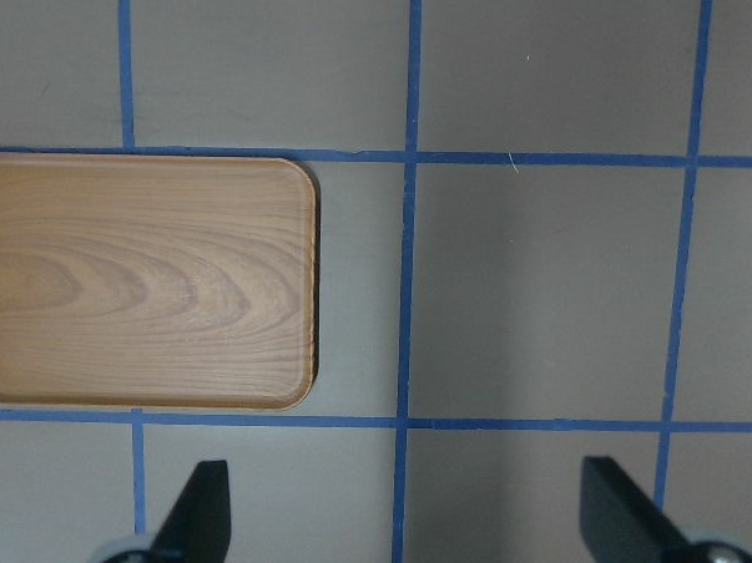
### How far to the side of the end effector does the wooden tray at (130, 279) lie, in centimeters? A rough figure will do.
Should be 22 centimeters left.

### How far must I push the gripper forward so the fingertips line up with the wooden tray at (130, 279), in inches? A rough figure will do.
14 inches more.

